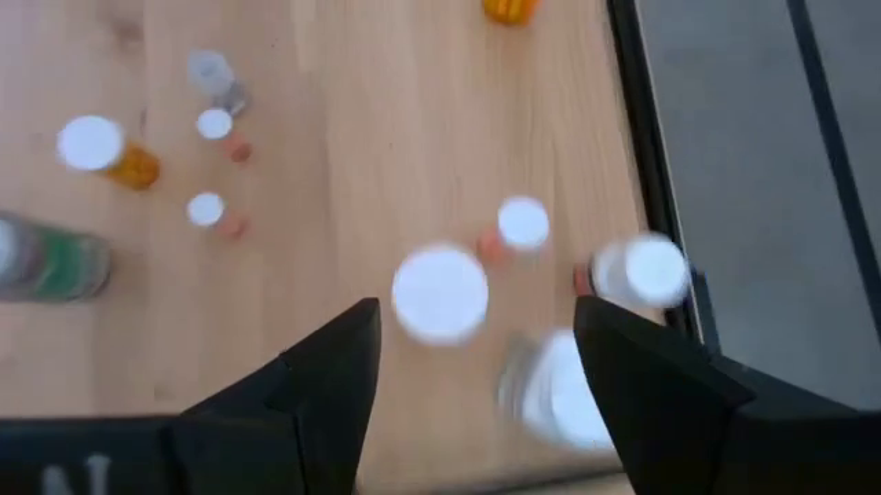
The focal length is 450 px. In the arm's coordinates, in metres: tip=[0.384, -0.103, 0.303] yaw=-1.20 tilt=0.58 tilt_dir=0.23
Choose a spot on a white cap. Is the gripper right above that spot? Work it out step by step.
White cap: pixel (438, 288)
Spot straight below the gripper: (442, 334)
Gap right in the image ≈ -0.002 m
Gap up in the image ≈ 0.021 m
Image right, in the arm's axes = (cos(yaw), sin(yaw)) = (cos(-1.20), sin(-1.20)) = (0.362, -0.932)
Image up, in the arm's axes = (-sin(yaw), cos(yaw)) = (0.932, 0.362)
Move = gap right * image right + gap up * image up = -0.002 * (0.362, -0.932) + 0.021 * (0.932, 0.362) = (0.019, 0.009) m
New position = tip + move = (0.384, -0.103) + (0.019, 0.009) = (0.403, -0.094) m
Distance to move = sqrt(0.019^2 + 0.009^2) = 0.021 m
Lined up (within 0.02 m)? 0.021 >= 0.02, so no
